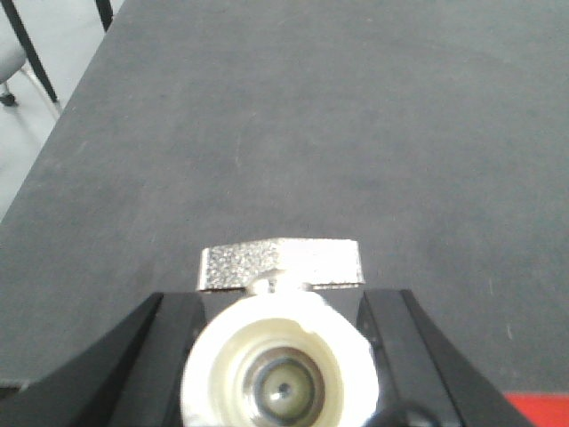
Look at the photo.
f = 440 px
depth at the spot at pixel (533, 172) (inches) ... 18.9
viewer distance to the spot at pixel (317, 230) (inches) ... 17.2
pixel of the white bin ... Not in view.
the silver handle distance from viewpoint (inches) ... 5.4
